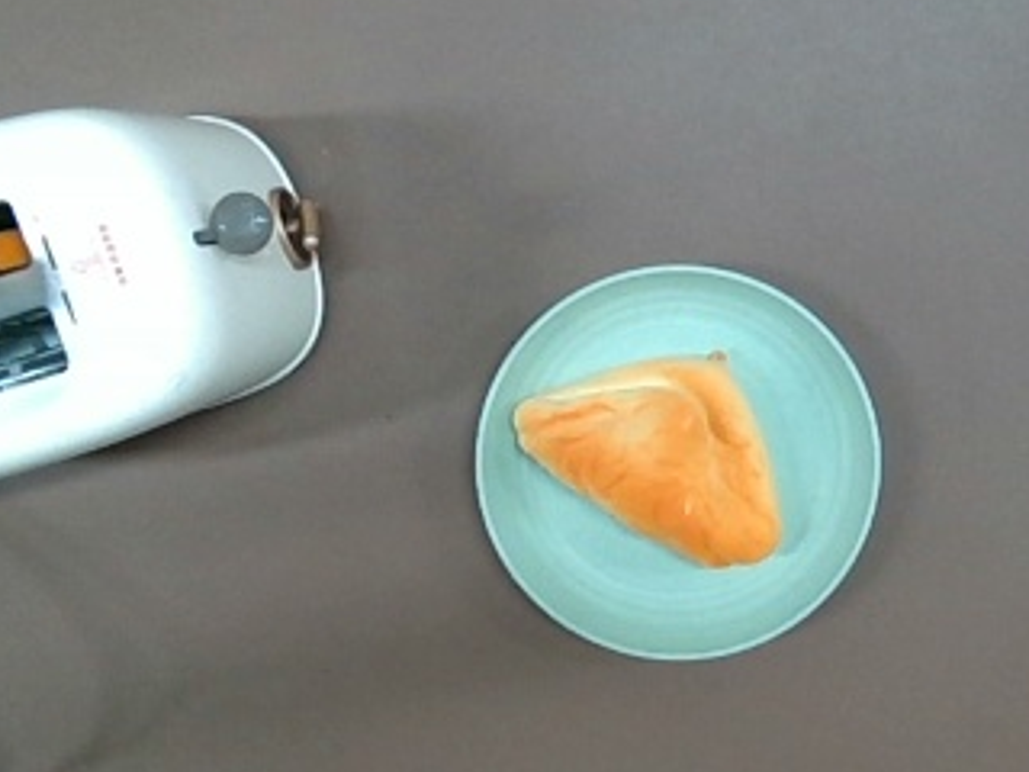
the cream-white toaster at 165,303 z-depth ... 466 millimetres
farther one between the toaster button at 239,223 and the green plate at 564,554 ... the green plate
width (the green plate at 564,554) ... 201 millimetres
